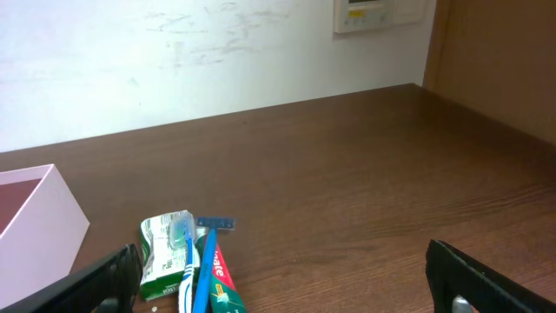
To grasp the small green-and-white Dettol carton near (162, 259), the jaws have to slide left.
Depth aside, aligning with the toothpaste tube near (224, 298) needs a move of 1.8 inches left and 5.6 inches down.
Aligning the fingers with the small green-and-white Dettol carton near (162, 259), as seen in the wrist camera, takes a vertical move of 5.1 inches down.
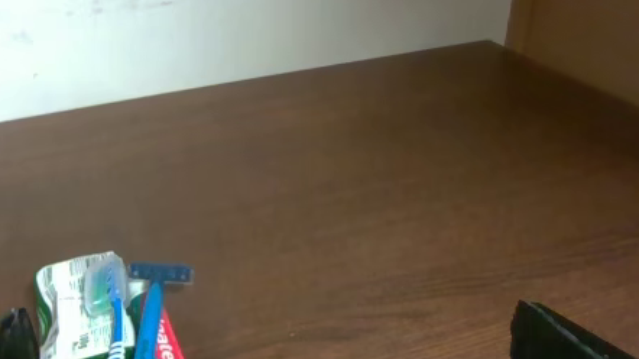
To grasp the blue razor near (156, 272), the jaws have to slide left.
Depth aside, aligning with the small green-and-white Dettol carton near (77, 333) needs a move of 4.2 inches left and 5.1 inches down.
